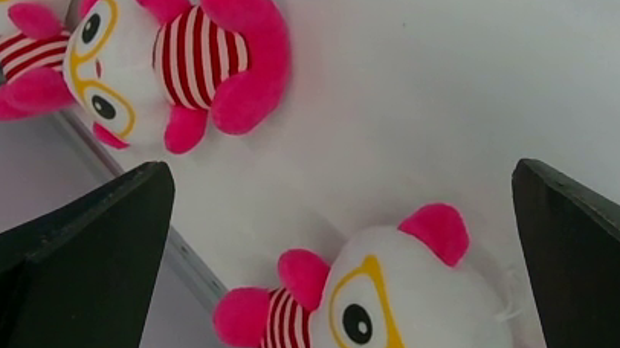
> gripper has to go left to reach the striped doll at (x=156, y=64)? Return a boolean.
True
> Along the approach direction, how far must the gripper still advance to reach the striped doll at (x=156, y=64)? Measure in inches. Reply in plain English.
In the gripper's forward direction, the gap from the tips to the striped doll at (x=156, y=64) measures 8.3 in.
